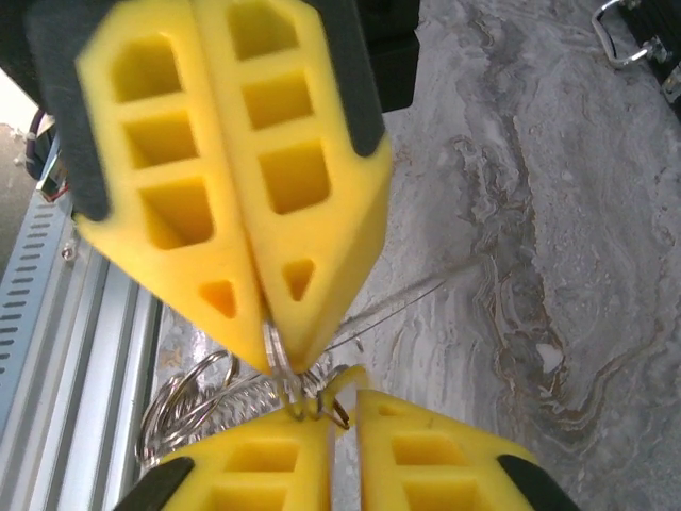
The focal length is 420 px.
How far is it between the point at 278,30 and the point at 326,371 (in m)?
0.27

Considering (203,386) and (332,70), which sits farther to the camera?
(203,386)

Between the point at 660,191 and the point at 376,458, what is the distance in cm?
43.0

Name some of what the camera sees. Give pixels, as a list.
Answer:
- keyring (275, 357)
- tiny yellow-headed key (351, 379)

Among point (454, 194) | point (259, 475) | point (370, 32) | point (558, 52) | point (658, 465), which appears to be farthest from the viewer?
point (558, 52)

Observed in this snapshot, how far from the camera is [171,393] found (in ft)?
0.97

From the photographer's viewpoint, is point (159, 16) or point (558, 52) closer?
point (159, 16)

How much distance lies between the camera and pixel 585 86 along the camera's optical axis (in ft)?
1.46

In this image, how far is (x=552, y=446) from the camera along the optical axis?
0.27 m

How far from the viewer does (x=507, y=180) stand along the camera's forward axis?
385mm

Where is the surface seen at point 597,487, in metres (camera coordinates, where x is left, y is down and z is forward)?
(-0.163, 0.147, 0.262)

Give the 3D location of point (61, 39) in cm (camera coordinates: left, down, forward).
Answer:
(4.5, -3.4, 6.5)

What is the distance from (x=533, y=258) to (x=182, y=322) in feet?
0.95

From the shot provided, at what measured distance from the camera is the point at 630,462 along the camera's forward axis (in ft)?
0.88

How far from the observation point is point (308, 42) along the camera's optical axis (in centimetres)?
6.5

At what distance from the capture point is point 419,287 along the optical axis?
1.095ft

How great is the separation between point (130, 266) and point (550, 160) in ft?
1.36

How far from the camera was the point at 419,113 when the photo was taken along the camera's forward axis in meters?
0.43
